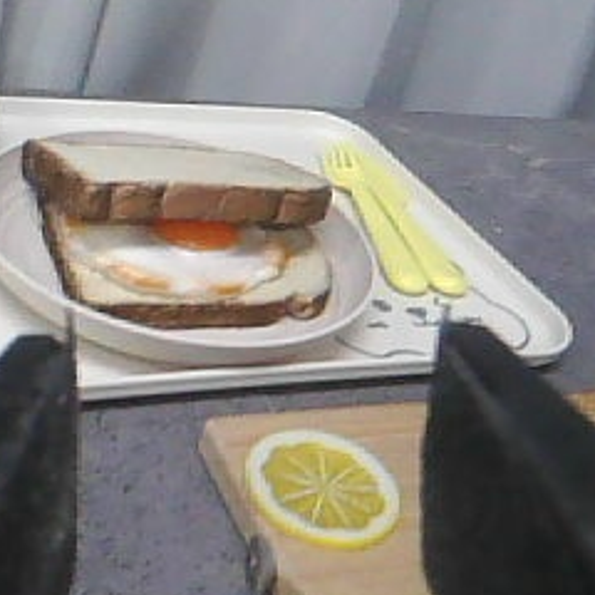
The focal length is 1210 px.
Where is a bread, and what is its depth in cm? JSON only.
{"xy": [100, 182], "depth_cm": 53.6}
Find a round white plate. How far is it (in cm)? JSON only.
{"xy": [6, 219], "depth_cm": 60.5}
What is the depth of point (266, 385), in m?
0.529
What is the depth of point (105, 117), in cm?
72.9
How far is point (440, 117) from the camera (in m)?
0.873
